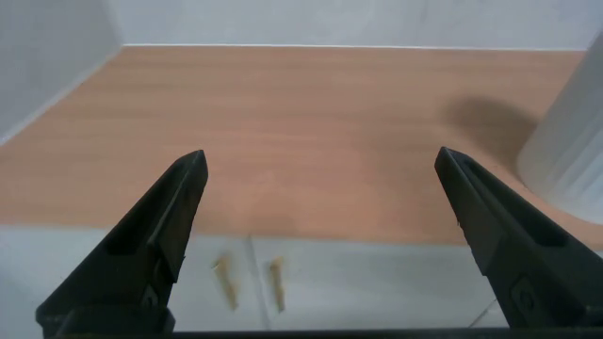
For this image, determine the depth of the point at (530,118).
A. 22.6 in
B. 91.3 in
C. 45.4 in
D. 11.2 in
A
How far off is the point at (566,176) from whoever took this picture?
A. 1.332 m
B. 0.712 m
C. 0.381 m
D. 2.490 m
C
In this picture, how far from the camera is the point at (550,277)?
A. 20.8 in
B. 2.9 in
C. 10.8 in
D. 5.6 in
B
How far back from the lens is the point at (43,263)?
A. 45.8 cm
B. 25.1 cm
A
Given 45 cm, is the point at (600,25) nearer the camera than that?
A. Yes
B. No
B
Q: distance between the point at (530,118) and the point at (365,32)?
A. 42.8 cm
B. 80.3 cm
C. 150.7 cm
A
